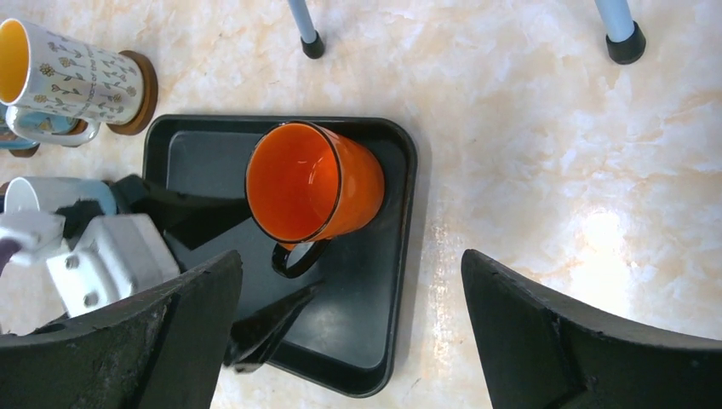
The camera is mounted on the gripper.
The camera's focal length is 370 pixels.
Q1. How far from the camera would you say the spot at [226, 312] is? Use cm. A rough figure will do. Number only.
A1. 13

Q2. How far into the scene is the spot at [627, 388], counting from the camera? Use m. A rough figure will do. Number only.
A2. 0.06

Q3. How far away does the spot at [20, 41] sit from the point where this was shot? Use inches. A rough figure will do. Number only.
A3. 15

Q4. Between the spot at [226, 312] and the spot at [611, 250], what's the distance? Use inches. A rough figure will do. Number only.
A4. 10

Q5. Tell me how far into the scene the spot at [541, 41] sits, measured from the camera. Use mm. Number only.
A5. 271

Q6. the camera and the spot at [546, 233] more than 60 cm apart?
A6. No.

